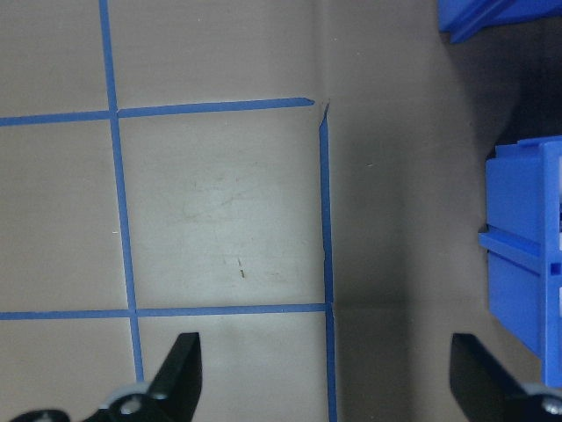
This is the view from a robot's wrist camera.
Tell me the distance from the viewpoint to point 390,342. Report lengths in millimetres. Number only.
528
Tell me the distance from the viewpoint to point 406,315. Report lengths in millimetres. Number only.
523
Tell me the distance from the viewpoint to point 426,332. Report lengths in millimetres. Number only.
524
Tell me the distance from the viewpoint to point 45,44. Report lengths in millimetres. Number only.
516
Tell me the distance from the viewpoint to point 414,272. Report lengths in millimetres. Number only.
517
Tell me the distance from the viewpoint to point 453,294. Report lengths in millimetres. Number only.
517
